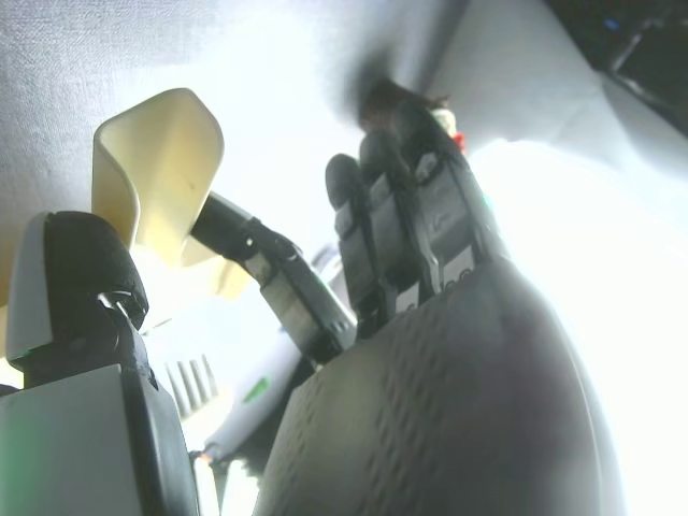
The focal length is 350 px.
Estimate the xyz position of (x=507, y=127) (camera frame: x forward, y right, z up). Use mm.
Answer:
(282, 116, 114)

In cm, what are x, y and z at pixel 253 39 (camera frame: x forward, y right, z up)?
(14.5, -4.7, 9.6)

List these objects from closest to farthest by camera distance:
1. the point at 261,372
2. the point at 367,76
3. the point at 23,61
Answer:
the point at 23,61
the point at 367,76
the point at 261,372

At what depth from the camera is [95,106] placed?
115 millimetres

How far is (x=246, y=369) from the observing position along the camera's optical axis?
0.45 meters

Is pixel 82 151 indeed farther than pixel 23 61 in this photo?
Yes

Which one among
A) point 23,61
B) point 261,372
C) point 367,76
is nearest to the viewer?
point 23,61

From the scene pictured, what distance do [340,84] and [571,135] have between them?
177 millimetres

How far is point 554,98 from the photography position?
25.3cm

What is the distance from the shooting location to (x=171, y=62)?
125mm

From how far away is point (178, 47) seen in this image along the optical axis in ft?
0.41

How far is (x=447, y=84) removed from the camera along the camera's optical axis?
296 mm

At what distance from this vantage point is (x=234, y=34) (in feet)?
0.45

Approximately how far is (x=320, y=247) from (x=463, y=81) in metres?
0.21

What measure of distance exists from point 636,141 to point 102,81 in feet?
1.02

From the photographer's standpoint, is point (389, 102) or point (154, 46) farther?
point (389, 102)

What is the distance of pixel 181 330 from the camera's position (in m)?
0.25

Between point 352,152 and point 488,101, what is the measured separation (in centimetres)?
11.7

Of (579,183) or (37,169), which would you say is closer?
(37,169)

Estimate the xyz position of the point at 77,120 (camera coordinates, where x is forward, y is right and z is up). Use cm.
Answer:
(11.3, -9.4, 4.8)

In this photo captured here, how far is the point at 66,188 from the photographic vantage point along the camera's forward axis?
0.12m

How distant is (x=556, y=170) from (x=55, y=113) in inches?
12.13

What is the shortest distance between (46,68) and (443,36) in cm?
25.7
